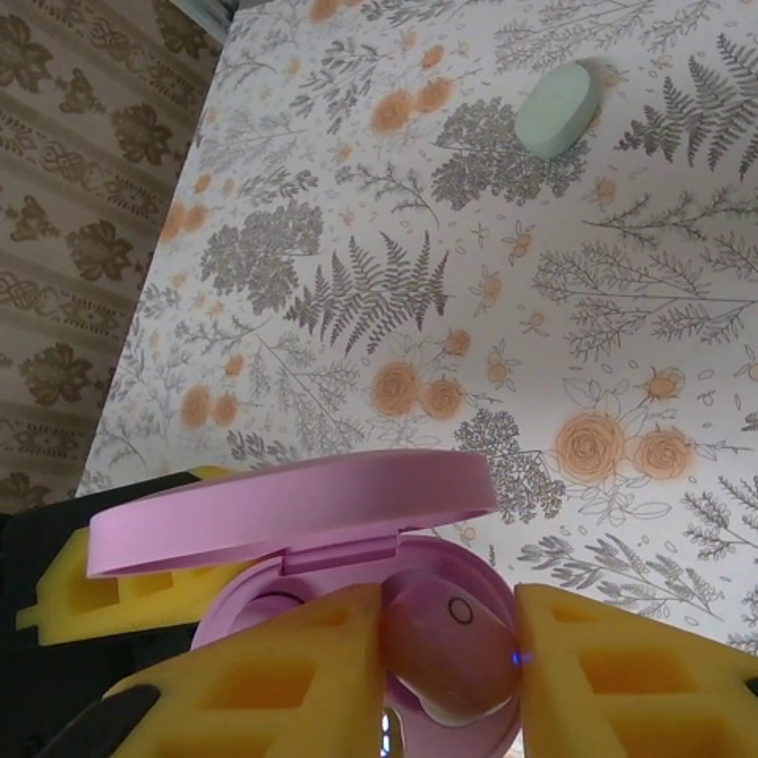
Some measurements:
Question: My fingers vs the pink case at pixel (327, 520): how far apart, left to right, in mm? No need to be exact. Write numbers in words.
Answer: Fifteen millimetres to the left

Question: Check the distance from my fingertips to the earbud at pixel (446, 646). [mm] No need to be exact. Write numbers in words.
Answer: Eleven millimetres

